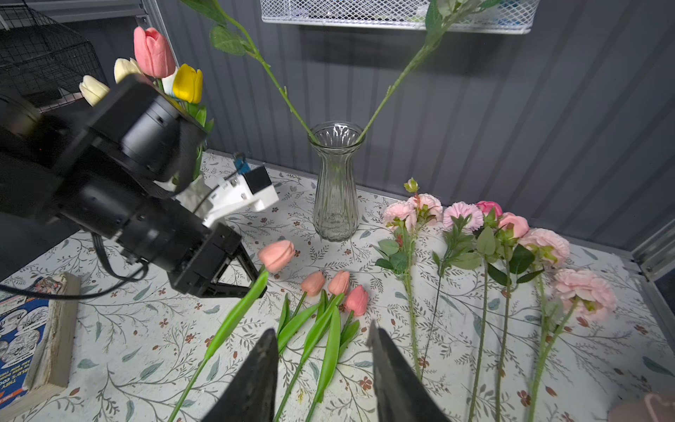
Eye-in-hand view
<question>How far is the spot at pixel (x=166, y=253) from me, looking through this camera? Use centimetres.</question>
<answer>20.9</answer>
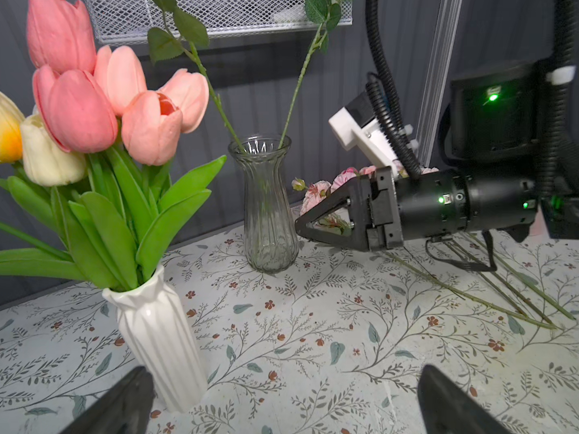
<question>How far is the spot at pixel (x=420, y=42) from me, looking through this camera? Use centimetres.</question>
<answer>71.6</answer>
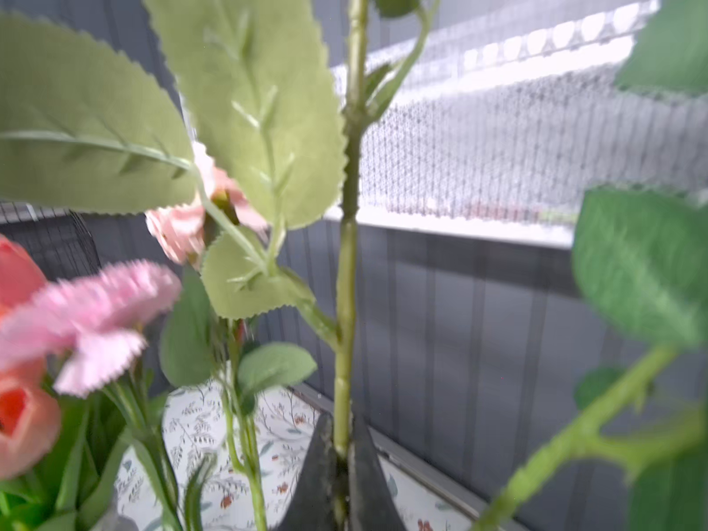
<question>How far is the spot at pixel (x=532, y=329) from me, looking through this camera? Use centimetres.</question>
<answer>29.6</answer>
